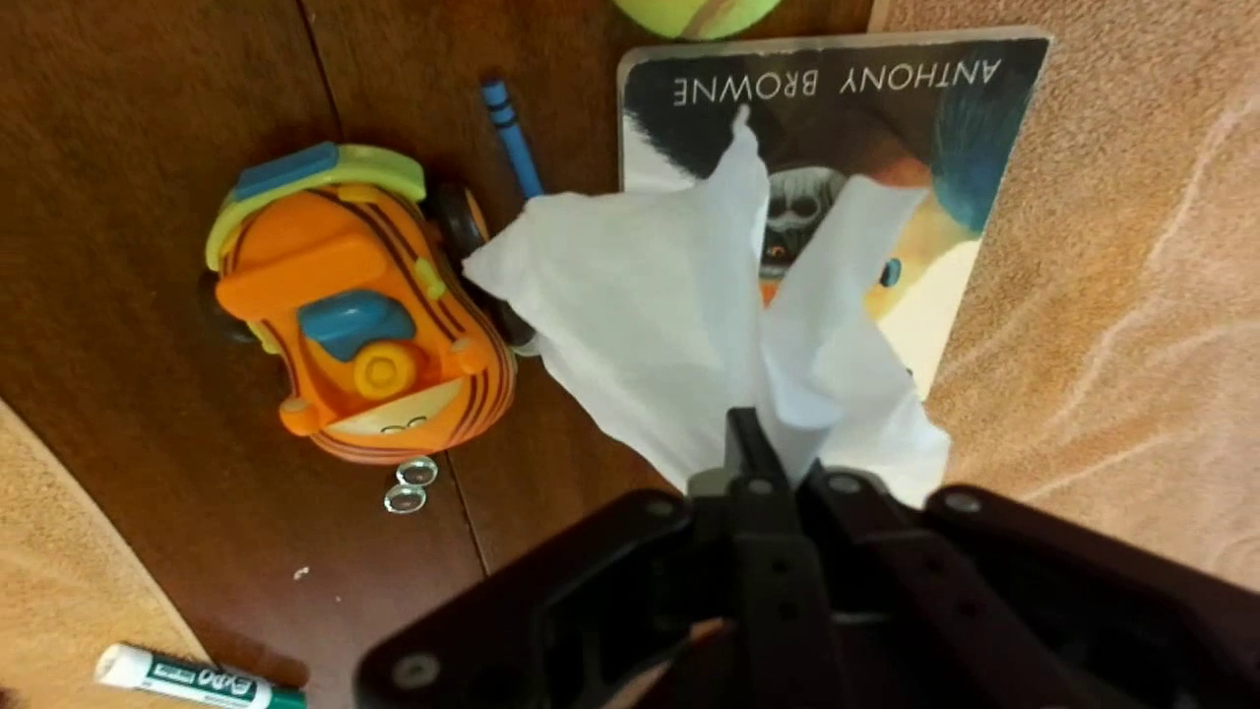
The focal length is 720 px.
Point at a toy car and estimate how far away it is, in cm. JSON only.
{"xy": [335, 287], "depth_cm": 23.1}
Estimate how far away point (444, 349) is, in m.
0.249
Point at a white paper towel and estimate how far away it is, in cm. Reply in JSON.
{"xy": [750, 357], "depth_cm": 15.4}
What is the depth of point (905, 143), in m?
0.294
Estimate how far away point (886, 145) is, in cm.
29.2
